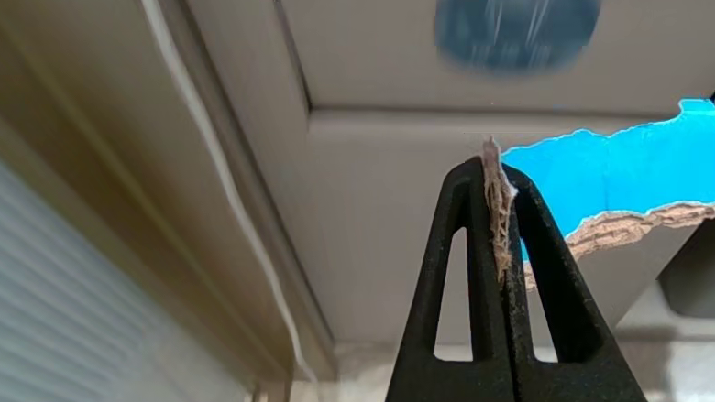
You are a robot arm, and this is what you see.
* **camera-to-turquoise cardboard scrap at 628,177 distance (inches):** 5.0
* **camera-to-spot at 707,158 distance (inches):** 5.0
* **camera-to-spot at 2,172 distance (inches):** 14.3
